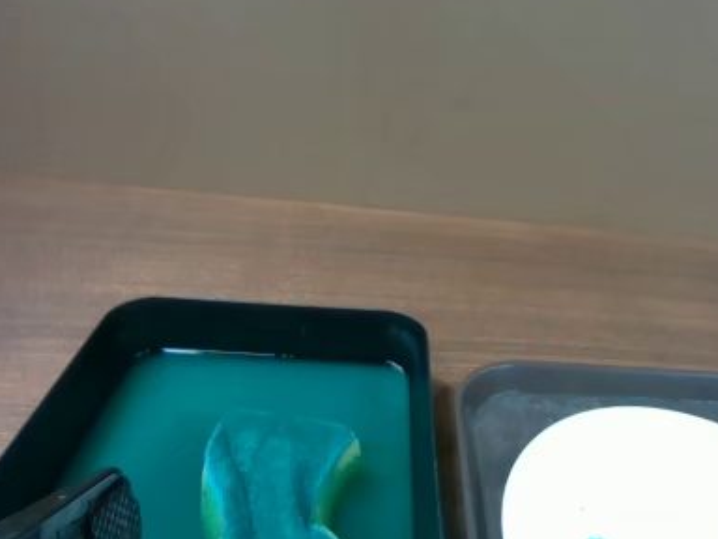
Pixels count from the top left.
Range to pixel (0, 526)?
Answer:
7.8 cm
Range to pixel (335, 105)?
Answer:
56.9 cm
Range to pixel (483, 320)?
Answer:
44.5 cm
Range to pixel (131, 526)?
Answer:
10.0 cm
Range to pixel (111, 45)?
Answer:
56.2 cm
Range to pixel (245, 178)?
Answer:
61.3 cm
